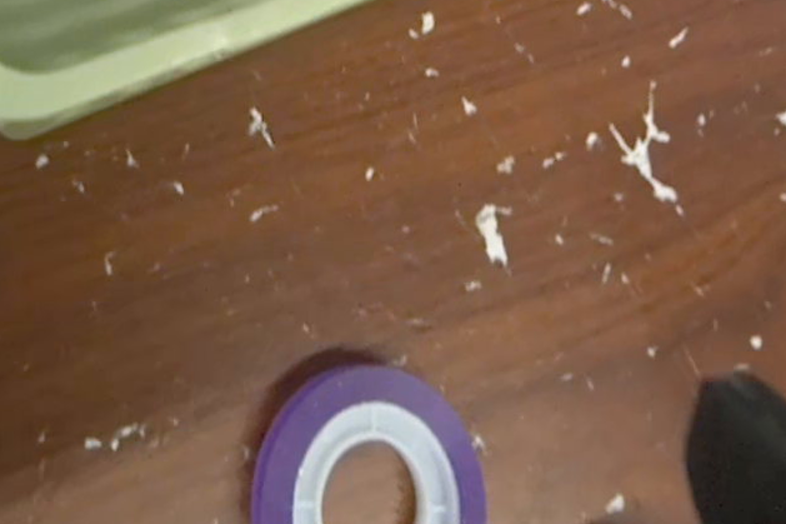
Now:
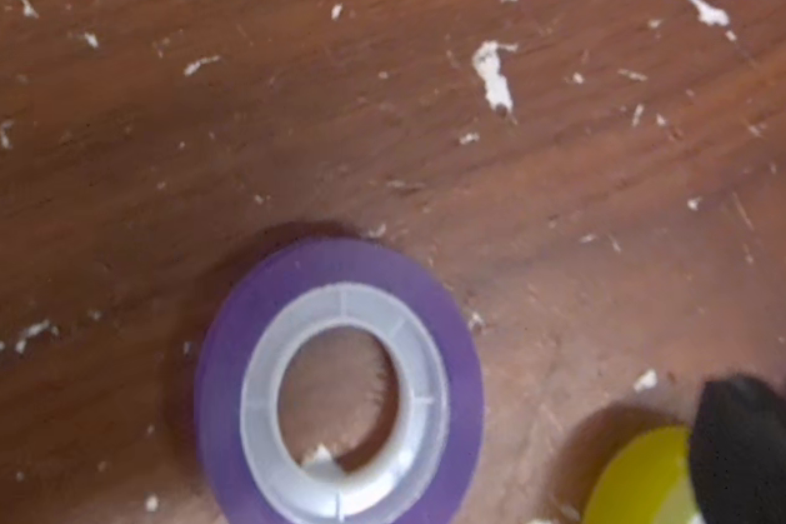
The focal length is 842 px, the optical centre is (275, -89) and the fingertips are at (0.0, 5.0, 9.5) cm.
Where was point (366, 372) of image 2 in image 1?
[390, 483]
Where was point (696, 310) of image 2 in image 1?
[655, 444]
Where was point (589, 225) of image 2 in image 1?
[568, 365]
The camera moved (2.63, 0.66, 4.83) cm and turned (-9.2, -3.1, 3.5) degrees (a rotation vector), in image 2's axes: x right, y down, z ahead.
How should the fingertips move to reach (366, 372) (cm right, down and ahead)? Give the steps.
Match in image 1: (390, 483)
Lens distortion: small
Corrected for the turn = (390, 483) rotated by (9.2, 3.1, -3.5) degrees = (453, 299)
Disparity in x = 453 - 366 = 87 px
Pixels from centre = 453 - 275 = 178 px
Depth = (focal length * move right - pixels from centre * move ahead) / disparity = (842 * 2.63 - 178 * 4.83) / 87 = (2214.46 - 859.74) / 87 = 1354.72 / 87 = 15.6 cm
Right of the camera ≈ 1.7 cm
Down from the camera ≈ 8.0 cm
Offset = (right, down, depth) - fingertips = (1.7, 8.0, 15.6) - (0.0, 5.0, 9.5) = (1.7, 3.0, 6.1) cm
Is that point where the fingertips would close? no
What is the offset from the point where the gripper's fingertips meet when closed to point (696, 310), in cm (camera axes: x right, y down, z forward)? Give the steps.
Match in image 1: (655, 444)
Lens distortion: small, but non-square pixels can throw off triangulation
Depth by eye ≈ 18.3 cm
Right of the camera ≈ 9.1 cm
Down from the camera ≈ 8.1 cm
Offset = (right, down, depth) - fingertips = (9.1, 8.1, 18.3) - (0.0, 5.0, 9.5) = (9.1, 3.1, 8.8) cm
Is that point where the fingertips would close? no
